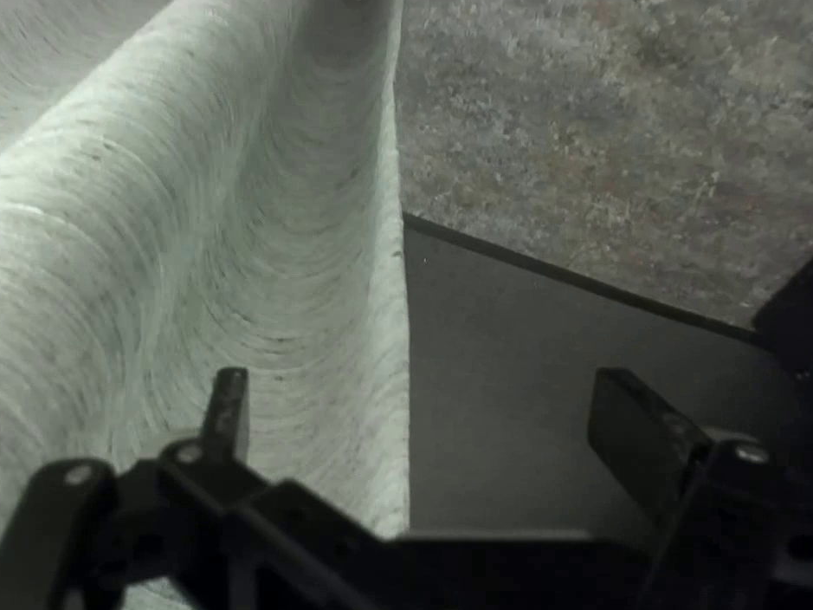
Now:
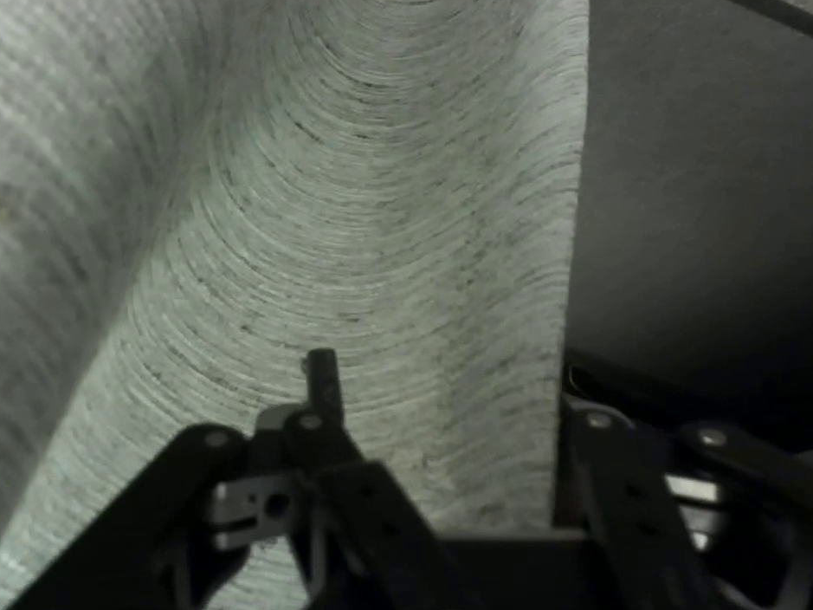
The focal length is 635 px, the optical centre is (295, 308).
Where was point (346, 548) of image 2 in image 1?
on the gripper
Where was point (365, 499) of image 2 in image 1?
on the gripper
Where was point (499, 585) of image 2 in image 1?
on the gripper
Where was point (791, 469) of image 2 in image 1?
on the gripper
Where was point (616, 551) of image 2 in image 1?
on the gripper
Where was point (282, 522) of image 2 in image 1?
on the gripper
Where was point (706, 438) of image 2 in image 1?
on the gripper
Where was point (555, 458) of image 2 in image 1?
on the gripper
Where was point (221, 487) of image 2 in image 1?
on the gripper
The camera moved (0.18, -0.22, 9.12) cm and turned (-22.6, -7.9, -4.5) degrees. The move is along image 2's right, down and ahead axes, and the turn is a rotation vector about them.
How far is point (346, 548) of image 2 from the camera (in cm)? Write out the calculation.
In image 1: it moves with the camera, so can't triangulate
Depth by eye ≈ 8.7 cm
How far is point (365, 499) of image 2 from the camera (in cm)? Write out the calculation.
In image 1: it moves with the camera, so can't triangulate
Depth by eye ≈ 9.5 cm
